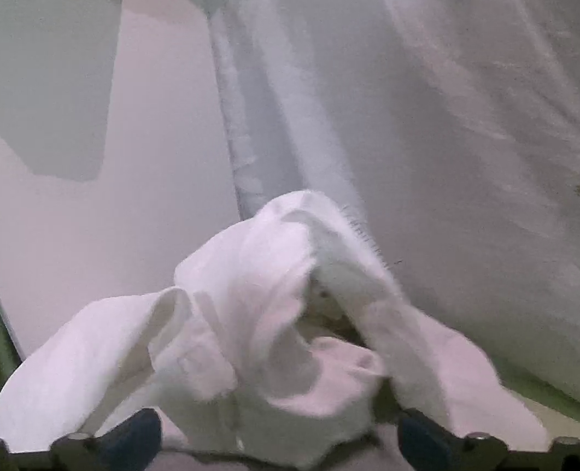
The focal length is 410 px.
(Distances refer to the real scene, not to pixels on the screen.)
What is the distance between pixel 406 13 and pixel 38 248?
0.478 m

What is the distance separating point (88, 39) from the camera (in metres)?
0.425

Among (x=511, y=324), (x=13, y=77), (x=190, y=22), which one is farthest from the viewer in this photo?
(x=190, y=22)

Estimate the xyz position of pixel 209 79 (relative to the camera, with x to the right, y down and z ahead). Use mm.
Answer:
(-124, -250, 603)

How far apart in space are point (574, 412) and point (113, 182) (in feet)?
2.029

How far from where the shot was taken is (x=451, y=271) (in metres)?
0.468

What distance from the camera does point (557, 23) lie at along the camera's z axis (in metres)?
0.327

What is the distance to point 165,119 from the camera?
20.61 inches

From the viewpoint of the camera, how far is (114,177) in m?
0.439

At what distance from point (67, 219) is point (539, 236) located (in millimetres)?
488

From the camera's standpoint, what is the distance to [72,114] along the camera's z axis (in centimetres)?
40.0

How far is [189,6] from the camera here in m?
0.596

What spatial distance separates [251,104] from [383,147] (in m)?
0.221

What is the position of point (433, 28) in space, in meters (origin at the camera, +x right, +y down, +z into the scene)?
(0.160, -0.249, 0.414)

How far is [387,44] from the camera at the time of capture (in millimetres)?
449

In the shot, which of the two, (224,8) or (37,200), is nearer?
(37,200)

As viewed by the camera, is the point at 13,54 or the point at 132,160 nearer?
the point at 13,54

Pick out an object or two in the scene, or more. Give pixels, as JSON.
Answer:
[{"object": "white shirt", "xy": [275, 314]}]
